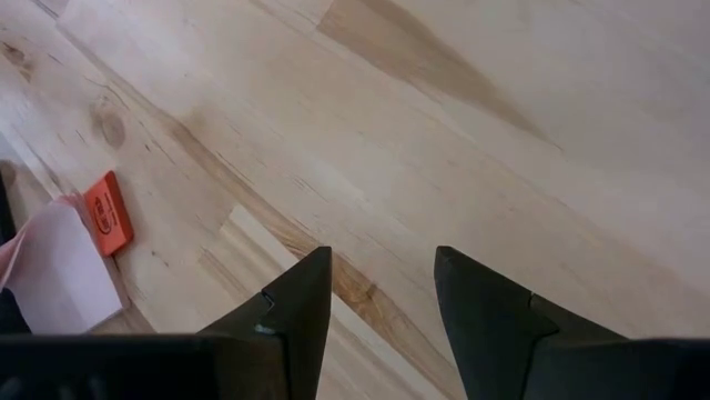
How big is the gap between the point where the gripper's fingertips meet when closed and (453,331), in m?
0.027

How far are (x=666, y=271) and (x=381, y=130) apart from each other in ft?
0.398

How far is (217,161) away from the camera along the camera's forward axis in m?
0.196

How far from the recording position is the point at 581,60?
14.3cm

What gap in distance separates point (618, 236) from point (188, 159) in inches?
8.24

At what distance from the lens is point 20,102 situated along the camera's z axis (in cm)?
26.3

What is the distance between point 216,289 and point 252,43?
0.438 ft

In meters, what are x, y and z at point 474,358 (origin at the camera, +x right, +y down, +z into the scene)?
(0.026, 0.035, 0.080)

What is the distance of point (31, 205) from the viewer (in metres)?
0.249

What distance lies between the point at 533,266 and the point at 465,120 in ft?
0.214

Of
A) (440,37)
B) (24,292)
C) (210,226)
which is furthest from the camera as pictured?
(24,292)

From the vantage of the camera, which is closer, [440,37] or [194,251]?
[440,37]

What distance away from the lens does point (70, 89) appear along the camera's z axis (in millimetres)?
245

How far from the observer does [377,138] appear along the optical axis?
16.5cm

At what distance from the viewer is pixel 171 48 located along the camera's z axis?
0.706 feet

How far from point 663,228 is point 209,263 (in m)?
0.203

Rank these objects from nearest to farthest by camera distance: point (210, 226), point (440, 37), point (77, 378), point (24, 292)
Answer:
point (77, 378) < point (440, 37) < point (210, 226) < point (24, 292)

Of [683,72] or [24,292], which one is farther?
[24,292]

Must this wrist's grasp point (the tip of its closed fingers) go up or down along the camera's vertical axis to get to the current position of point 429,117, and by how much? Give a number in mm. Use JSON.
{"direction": "up", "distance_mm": 57}

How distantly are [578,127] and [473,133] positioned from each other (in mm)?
40

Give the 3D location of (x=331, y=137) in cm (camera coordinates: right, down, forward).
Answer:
(-1.3, -3.2, 17.3)

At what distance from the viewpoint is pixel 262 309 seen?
67mm

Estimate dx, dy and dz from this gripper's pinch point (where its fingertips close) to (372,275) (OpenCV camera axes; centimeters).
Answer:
(-0.4, 1.3, 5.1)

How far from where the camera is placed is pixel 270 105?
7.36 inches

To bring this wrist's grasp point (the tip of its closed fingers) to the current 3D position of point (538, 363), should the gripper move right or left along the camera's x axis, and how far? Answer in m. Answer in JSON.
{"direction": "right", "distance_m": 0.019}

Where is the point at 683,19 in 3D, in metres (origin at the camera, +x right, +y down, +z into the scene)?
(0.122, -0.068, 0.133)

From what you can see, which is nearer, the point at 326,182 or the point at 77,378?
the point at 77,378
